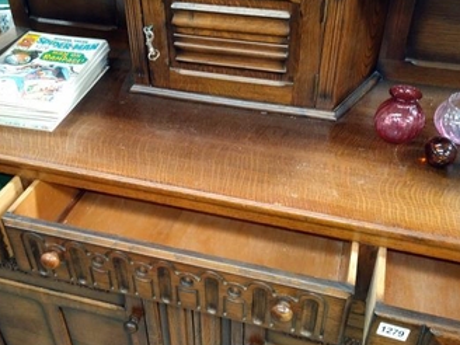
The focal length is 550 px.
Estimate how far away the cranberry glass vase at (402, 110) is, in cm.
93.2
